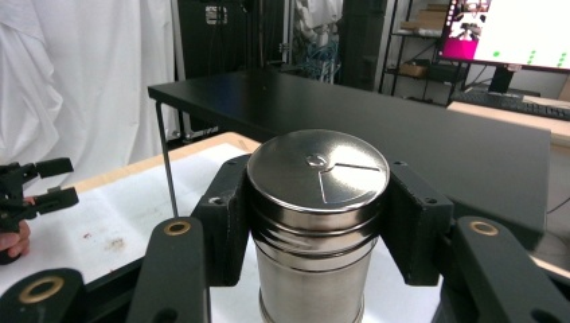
Depth-wise, which is further back, the flat lid seen at <317, 168> or the spot at pixel <500, 187>?
the spot at pixel <500, 187>
distance from camera to the shaker seen at <316, 222>? (in cm)
7.1 centimetres
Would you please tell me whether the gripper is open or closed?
Closed around an object
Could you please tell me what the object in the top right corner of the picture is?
It is a computer monitor with its screen turned on.
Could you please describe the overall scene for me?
A dark gripper is around a shiny metal container above a white work surface, with a large black panel or tabletop behind it. White fabric hangs on the left, where part of another dark device and some fingers can be seen. Shelves and a lit screen are in the background on the right.
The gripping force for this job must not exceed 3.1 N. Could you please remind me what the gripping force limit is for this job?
The gripping force limit for this job is 3.1 N.
How far into the scene is the spot at pixel <483, 213>, counting from the camera? (in cm)
16.0 centimetres
